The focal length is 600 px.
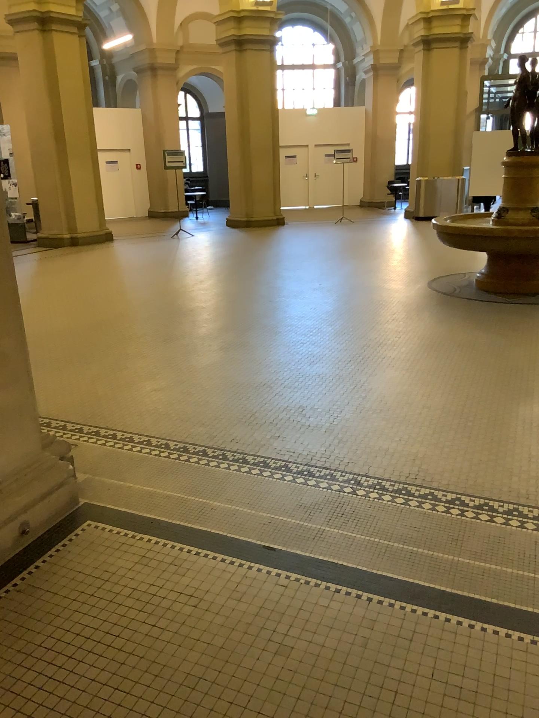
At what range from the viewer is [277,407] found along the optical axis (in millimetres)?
3908

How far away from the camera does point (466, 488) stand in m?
2.87

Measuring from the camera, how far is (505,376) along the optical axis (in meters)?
4.27

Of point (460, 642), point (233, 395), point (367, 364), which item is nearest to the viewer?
point (460, 642)

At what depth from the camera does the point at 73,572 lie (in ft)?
7.77

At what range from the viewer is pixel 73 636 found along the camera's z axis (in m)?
2.04

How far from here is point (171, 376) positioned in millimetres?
4488

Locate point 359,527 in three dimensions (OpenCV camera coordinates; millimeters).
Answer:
(398, 772, 2611)

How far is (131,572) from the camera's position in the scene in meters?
2.36

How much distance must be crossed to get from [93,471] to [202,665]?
1483mm

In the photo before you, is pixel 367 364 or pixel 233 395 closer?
pixel 233 395

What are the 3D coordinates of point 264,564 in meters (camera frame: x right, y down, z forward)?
(-0.02, 0.85, 2.38)

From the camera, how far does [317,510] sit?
2.75m

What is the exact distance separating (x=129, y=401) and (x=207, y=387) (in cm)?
56

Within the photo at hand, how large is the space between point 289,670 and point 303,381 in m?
2.56

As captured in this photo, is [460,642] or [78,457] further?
[78,457]

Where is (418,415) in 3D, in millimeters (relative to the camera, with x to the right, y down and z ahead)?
(933, 398, 3711)

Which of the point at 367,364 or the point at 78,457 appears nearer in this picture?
the point at 78,457

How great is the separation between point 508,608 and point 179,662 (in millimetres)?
1138

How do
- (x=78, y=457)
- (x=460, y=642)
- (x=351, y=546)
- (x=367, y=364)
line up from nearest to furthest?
(x=460, y=642) < (x=351, y=546) < (x=78, y=457) < (x=367, y=364)

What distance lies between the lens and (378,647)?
1.96m

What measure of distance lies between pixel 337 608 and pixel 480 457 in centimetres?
140

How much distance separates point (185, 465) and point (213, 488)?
0.29 meters
